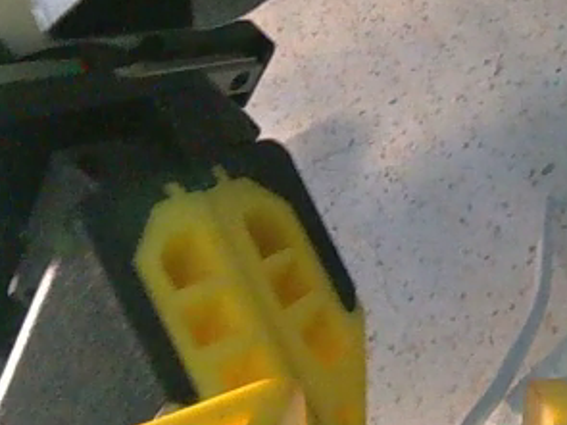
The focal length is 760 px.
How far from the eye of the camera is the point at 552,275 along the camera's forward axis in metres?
0.236

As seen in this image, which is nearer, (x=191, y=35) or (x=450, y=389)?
(x=191, y=35)

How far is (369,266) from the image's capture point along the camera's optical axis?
301 millimetres

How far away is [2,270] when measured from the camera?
0.508ft

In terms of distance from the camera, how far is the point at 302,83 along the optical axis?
0.392 meters

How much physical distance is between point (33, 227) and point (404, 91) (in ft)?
0.717

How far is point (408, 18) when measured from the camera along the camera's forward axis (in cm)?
34.9

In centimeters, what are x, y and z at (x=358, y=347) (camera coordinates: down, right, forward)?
(2.6, 1.5, 15.1)

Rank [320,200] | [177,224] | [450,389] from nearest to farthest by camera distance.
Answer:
[177,224], [450,389], [320,200]

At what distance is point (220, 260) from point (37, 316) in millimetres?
32

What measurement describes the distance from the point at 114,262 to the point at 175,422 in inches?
1.84

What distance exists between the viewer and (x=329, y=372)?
145 millimetres

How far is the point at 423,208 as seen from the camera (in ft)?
0.956

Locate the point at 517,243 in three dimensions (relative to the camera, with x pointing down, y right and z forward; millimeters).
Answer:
(11, 80, 252)

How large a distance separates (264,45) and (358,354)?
0.081 m

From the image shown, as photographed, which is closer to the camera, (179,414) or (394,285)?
(179,414)

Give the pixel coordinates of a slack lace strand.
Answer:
(521, 345)

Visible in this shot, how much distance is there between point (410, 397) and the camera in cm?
26.1
